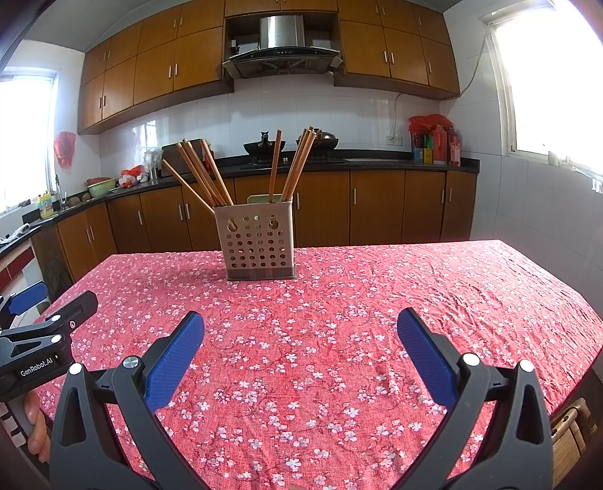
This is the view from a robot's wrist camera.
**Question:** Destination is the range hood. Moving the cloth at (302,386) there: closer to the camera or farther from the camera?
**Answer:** Farther.

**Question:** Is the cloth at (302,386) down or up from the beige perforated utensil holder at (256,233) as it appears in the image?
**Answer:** Down.

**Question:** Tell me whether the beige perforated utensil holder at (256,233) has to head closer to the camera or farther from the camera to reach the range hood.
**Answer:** Farther.

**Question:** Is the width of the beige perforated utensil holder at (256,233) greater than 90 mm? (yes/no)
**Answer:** Yes.

